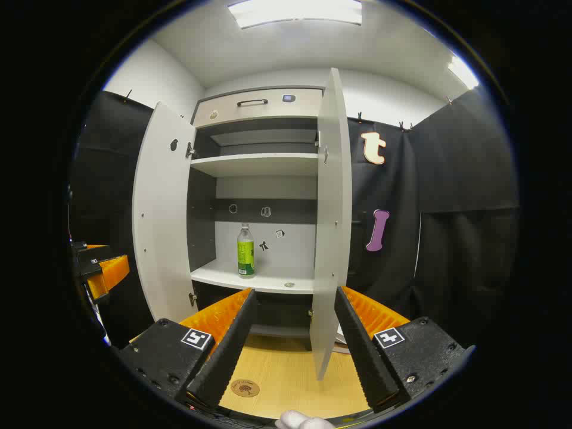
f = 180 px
Prompt: Need the closer of point [362, 248] and point [251, 128] to the camera.
Response: Point [251, 128], it seems.

Prompt: Of the two, point [393, 272] and point [291, 120], which one is farther back?
Response: It would be point [393, 272].

Prompt: Tell me the distance from the camera to point [189, 208]. No need to be exact.
Response: It's 24 inches away.

Prompt: depth from camera for point [266, 286]
No need to be exact.
Response: Estimated at 21 inches.

Prompt: Along the viewing direction, how far away is point [364, 112]? No need to be exact.
Response: I'd estimate 43 inches.

